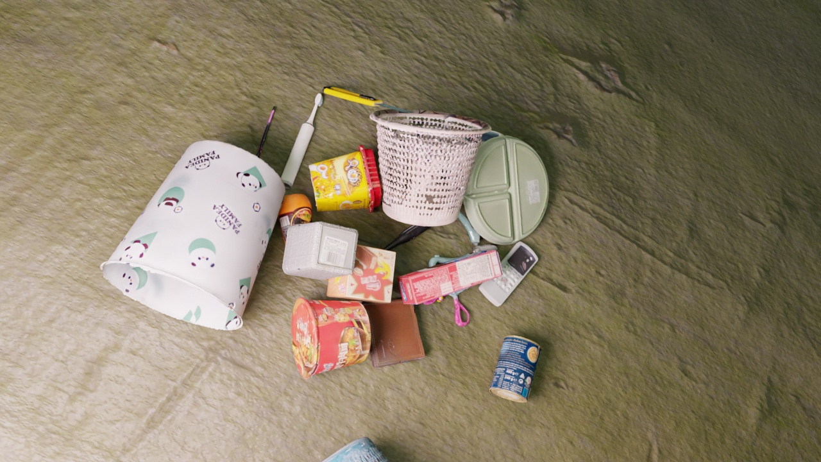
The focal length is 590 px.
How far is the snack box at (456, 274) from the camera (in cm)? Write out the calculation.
Edge pixels: (400, 292), (500, 264)
Physical span ≈ 20.0 cm
Span in pixels = √((500 - 400)² + (292 - 264)²) = 104 px
Distance from the camera = focal length · physical span / span in pixels = 590 · 20.0 / 104 = 113.5 cm
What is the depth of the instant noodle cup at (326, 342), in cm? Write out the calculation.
Edge pixels: (305, 298), (305, 378)
Physical span ≈ 14.0 cm
Span in pixels = 378 - 298 = 80 px
Distance from the camera = focal length · physical span / span in pixels = 590 · 14.0 / 80 = 103.2 cm
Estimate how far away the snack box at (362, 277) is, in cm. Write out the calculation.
Edge pixels: (327, 280), (393, 280)
Physical span ≈ 11.9 cm
Span in pixels = 393 - 327 = 66 px
Distance from the camera = focal length · physical span / span in pixels = 590 · 11.9 / 66 = 106.4 cm
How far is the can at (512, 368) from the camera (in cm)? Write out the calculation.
Edge pixels: (524, 337), (505, 399)
Physical span ≈ 12.5 cm
Span in pixels = √((524 - 505)² + (399 - 337)²) = 65 px
Distance from the camera = focal length · physical span / span in pixels = 590 · 12.5 / 65 = 113.5 cm
